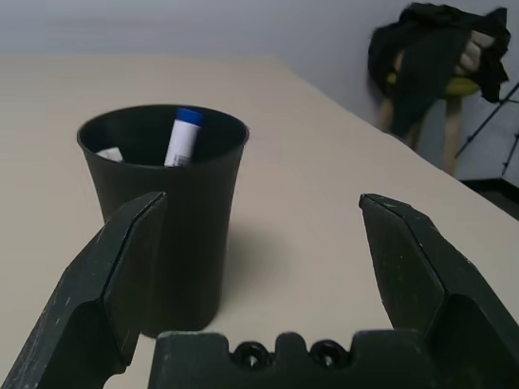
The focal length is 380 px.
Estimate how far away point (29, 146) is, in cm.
45.0
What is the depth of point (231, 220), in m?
0.33
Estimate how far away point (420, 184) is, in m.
0.41
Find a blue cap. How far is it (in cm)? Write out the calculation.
Pixel: (189, 117)
Opposite edges: (176, 112), (203, 120)
Size in pixels = √((203 - 176)² + (120 - 112)²) = 28 px
Real size ≈ 1.7 cm
Depth = focal length · real size / size in pixels = 380 · 1.7 / 28 = 23.1 cm
